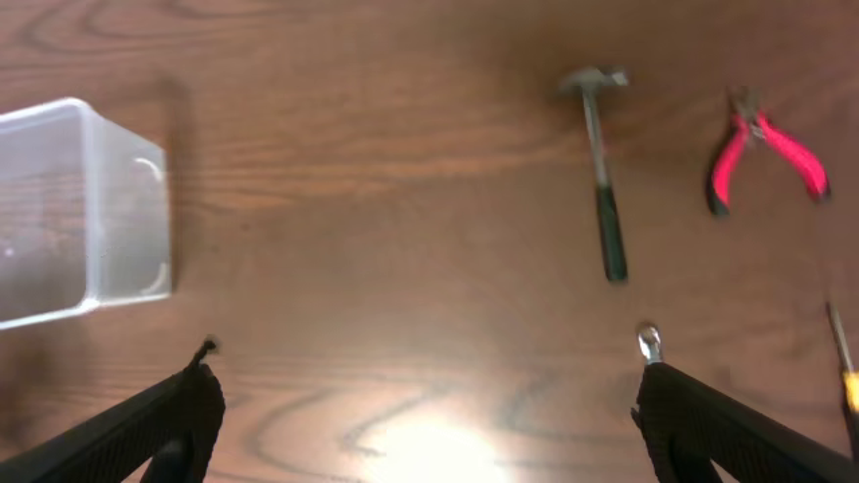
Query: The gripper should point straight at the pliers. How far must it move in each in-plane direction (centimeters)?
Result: Right: 26.2 centimetres; up: 0.9 centimetres
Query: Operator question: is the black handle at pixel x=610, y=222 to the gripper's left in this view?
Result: No
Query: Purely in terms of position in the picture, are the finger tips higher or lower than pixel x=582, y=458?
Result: Higher
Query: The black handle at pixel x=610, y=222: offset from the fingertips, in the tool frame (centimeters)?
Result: Right: 15.0 centimetres; down: 6.4 centimetres; forward: 26.1 centimetres
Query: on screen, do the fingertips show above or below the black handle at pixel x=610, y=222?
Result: Below
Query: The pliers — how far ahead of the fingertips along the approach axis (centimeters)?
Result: Approx. 28.3 centimetres
